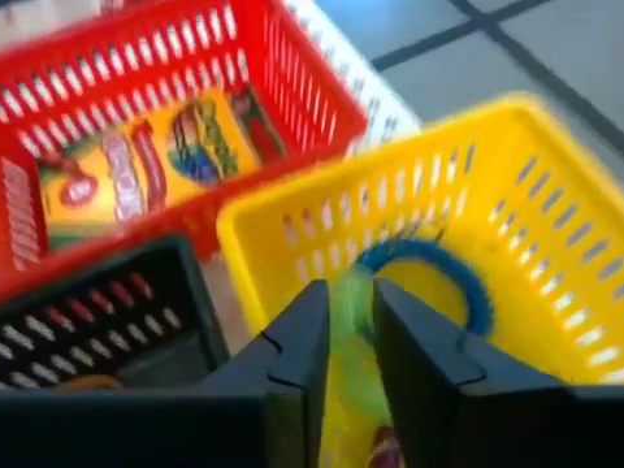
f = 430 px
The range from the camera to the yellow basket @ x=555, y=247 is 150 mm.
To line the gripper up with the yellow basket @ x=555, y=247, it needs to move 74 mm right.
